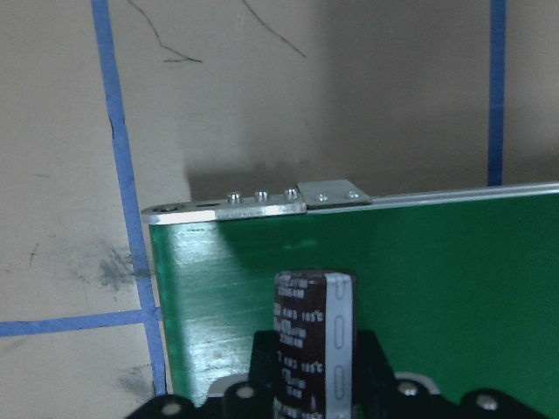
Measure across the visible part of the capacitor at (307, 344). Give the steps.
Actual size ≈ 2.6 cm
Edge pixels: (277, 344), (354, 344)
Size in the image = 354 - 277 = 77 px
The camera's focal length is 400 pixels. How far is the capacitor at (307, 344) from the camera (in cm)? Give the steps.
Distance = focal length × actual size / size in the image = 400 × 2.6 / 77 = 13.5 cm
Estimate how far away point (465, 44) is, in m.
0.255
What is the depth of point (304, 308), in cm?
13.4
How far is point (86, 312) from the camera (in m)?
0.281
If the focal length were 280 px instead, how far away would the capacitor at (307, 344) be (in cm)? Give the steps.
Distance = focal length × actual size / size in the image = 280 × 2.6 / 77 = 9.5 cm
